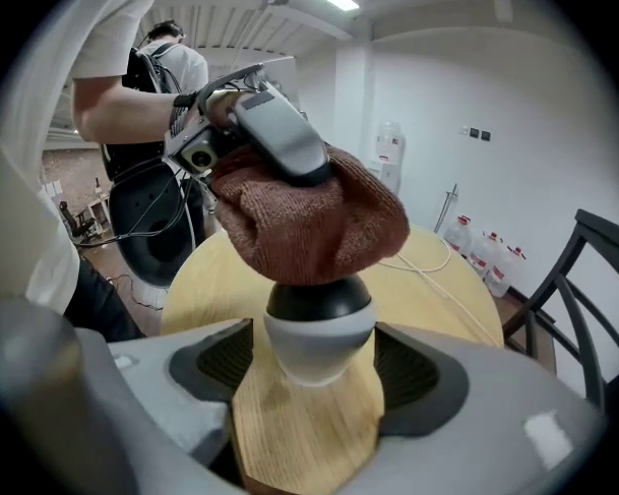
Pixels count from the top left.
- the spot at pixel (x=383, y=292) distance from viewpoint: 0.20 m
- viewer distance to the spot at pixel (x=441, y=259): 0.26 m
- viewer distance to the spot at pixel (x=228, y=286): 0.20 m
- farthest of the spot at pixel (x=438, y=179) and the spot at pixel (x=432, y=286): the spot at pixel (x=438, y=179)
